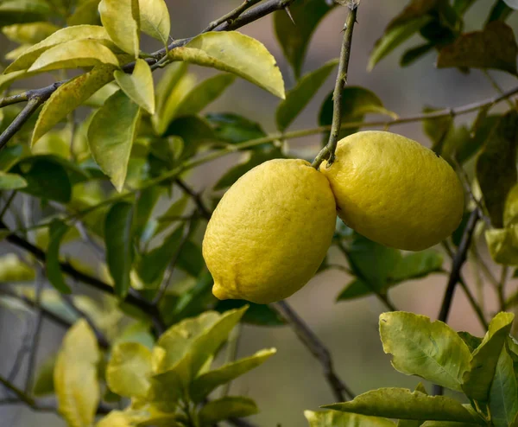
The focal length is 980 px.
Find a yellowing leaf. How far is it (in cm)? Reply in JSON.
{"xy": [234, 58], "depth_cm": 54.2}
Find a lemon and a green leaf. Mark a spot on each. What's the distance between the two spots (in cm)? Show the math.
Lemon: at (270, 232), depth ≈ 53.6 cm
Green leaf: at (405, 406), depth ≈ 50.9 cm
Offset across the image ≈ 11.4 cm
Depth offset = 53.6 - 50.9 = 2.7 cm
Straight-line distance = sqrt(offset across the image^2 + depth offset^2) = sqrt(11.4^2 + 2.7^2) = 11.7 cm
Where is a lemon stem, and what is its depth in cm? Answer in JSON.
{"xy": [337, 92], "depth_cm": 52.4}
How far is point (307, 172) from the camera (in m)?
0.55
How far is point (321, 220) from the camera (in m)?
0.54
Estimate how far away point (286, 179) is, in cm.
54.4
